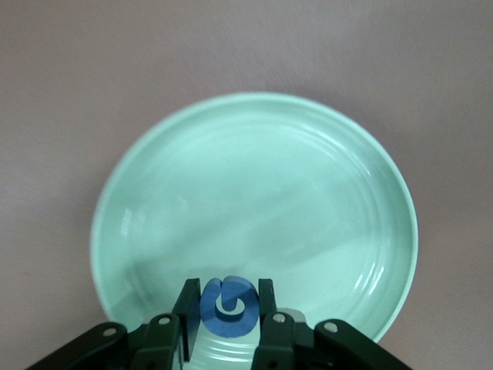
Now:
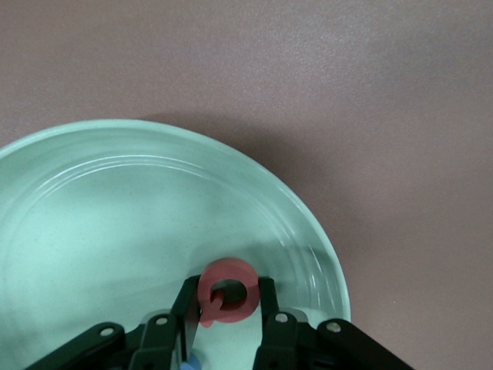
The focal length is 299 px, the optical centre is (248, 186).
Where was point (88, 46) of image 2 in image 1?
[181, 54]
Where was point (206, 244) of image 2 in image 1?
[292, 187]
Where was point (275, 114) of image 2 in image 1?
[326, 77]
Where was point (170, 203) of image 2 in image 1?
[260, 160]
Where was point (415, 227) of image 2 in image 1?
[446, 142]
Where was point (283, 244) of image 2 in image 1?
[351, 174]
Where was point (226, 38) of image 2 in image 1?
[281, 28]
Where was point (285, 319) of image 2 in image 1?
on the gripper
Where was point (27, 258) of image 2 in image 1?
[154, 228]
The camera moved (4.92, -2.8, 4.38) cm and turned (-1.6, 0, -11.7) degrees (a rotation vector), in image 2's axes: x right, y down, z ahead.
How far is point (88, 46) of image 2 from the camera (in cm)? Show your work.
Same point in image 1: (181, 54)
Lens distortion: small
Corrected for the turn = (181, 54) rotated by (1.6, 0, 11.7) degrees = (209, 33)
Shift in x = 209 − 88 = 121 px
Pixels from centre = 209 − 248 = -39 px
Depth = (focal length × move right − pixels from centre × move ahead) ÷ shift = (299 × 4.92 − (-39) × 4.38) ÷ 121 = (1471.08 − (-170.82)) ÷ 121 = 1641.9 ÷ 121 = 13.6 cm
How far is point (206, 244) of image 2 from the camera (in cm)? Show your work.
Same point in image 1: (292, 187)
Lens distortion: small
Corrected for the turn = (292, 187) rotated by (1.6, 0, 11.7) degrees = (292, 188)
Shift in x = 292 − 206 = 86 px
Pixels from centre = 292 − 248 = 44 px
Depth = (focal length × move right − pixels from centre × move ahead) ÷ shift = (299 × 4.92 − 44 × 4.38) ÷ 86 = (1471.08 − 192.72) ÷ 86 = 1278.36 ÷ 86 = 14.9 cm
